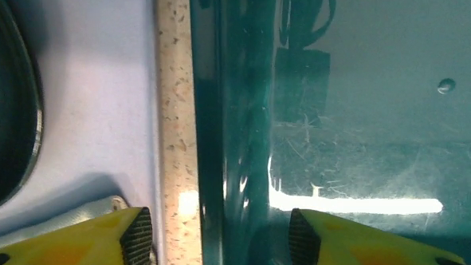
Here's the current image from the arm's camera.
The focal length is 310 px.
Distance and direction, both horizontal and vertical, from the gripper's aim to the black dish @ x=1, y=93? 9.0 centimeters to the left, 2.1 centimeters up.
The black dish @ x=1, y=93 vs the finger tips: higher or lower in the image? Higher.
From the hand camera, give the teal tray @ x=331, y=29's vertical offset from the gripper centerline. 4.7 centimeters up.
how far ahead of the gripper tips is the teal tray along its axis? 4.8 centimeters.
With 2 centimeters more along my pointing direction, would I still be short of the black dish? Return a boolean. True
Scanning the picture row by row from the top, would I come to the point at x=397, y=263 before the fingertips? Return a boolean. False.
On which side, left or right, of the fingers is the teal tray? Right.
